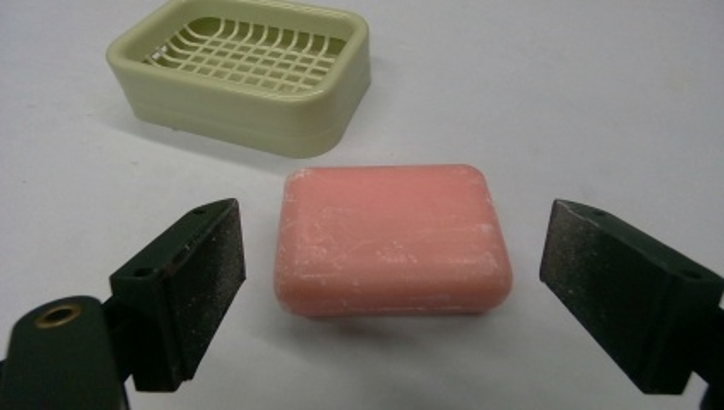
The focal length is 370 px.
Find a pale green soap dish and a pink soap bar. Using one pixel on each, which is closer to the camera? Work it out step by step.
Pale green soap dish: pixel (243, 72), depth ≈ 19.6 cm
Pink soap bar: pixel (390, 246), depth ≈ 11.8 cm
Depths: 11.8 < 19.6
Closer to the camera: pink soap bar
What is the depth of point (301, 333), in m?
0.13
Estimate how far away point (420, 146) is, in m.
0.19
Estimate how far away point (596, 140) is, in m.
0.19
